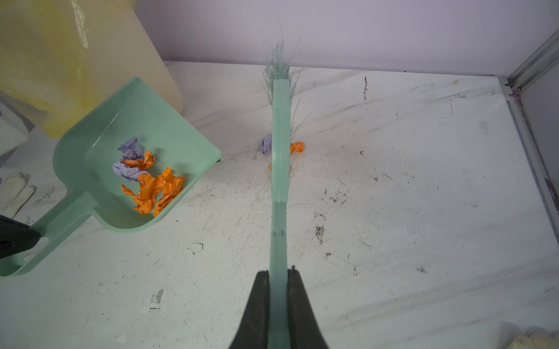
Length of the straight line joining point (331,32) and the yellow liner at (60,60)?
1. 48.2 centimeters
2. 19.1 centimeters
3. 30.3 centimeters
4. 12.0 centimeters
1
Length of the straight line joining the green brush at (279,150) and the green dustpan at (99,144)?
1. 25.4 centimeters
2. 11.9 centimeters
1
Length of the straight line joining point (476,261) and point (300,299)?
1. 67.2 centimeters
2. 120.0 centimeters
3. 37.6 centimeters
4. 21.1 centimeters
3
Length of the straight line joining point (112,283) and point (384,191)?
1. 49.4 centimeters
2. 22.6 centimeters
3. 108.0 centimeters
1
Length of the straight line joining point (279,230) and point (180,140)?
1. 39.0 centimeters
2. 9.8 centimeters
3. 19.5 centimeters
3
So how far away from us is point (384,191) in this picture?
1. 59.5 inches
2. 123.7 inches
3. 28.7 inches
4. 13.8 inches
4
